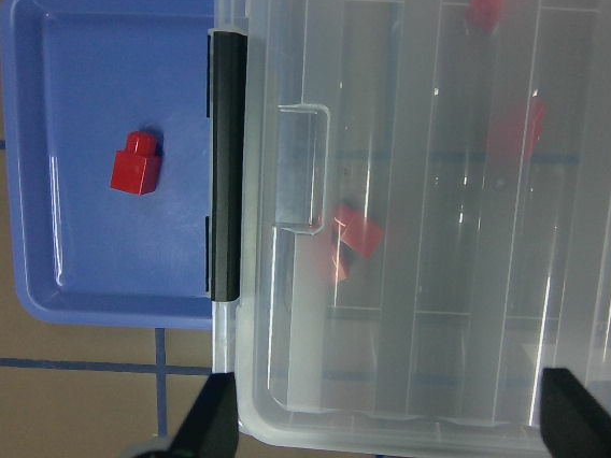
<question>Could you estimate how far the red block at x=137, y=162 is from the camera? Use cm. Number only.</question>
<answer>49.1</answer>
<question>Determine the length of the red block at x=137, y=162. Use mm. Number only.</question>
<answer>62</answer>
